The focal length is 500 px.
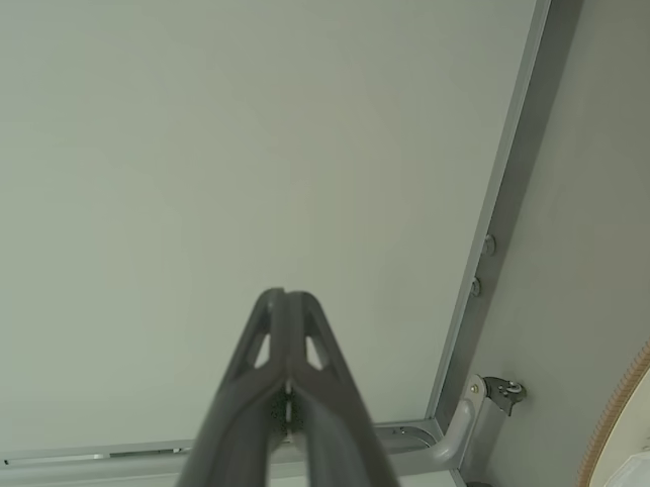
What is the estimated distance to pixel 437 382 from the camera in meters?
0.987

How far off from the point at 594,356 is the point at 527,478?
0.278 m

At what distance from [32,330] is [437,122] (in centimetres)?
69.8

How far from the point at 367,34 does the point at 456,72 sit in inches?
5.24

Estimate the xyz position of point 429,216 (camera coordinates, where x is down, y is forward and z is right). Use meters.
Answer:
(-0.041, 0.792, 0.159)

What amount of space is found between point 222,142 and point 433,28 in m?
0.307

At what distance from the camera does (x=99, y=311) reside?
2.501 feet

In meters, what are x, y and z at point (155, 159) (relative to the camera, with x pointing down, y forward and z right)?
(-0.117, 0.668, -0.234)

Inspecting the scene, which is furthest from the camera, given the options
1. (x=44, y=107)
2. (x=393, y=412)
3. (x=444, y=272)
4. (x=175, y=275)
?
(x=393, y=412)

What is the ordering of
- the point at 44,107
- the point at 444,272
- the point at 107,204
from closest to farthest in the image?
the point at 44,107, the point at 107,204, the point at 444,272

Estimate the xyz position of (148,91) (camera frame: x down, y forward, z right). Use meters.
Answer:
(-0.196, 0.624, -0.227)

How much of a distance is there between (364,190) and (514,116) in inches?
9.04

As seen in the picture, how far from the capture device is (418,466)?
2.929 ft

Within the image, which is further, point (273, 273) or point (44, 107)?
point (273, 273)

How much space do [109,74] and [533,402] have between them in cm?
78.4

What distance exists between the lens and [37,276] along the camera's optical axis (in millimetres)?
707

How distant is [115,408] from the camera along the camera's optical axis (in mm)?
863

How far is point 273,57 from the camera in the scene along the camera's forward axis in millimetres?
634

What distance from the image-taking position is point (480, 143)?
74.5 cm

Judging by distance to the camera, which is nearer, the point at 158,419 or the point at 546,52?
the point at 546,52

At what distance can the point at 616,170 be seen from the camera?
2.124 feet

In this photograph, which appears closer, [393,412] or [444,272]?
[444,272]

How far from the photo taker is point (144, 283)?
0.757m
